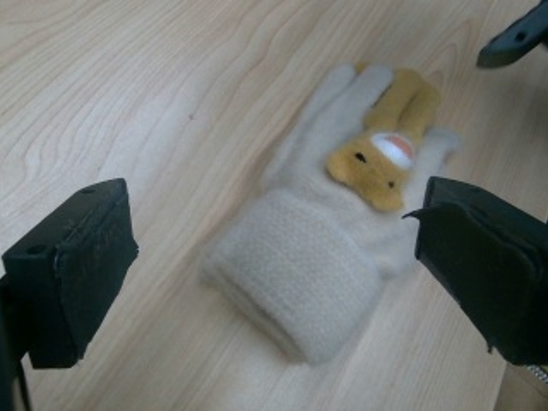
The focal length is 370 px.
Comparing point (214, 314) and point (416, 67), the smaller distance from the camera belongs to point (214, 314).
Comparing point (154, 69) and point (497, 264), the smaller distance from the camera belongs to point (497, 264).
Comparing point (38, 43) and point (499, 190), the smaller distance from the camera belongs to point (38, 43).
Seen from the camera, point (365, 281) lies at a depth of 174 millimetres.
